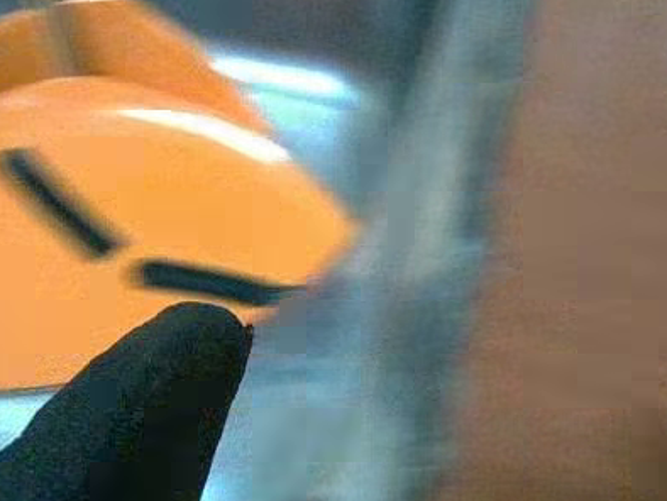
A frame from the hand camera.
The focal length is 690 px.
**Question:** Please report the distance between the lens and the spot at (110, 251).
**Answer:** roughly 0.36 m

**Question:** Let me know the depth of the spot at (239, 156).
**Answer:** roughly 0.38 m

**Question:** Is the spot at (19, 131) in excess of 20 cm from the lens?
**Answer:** yes

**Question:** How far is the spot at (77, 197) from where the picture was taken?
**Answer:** roughly 0.38 m

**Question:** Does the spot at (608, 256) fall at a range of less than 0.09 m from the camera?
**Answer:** no

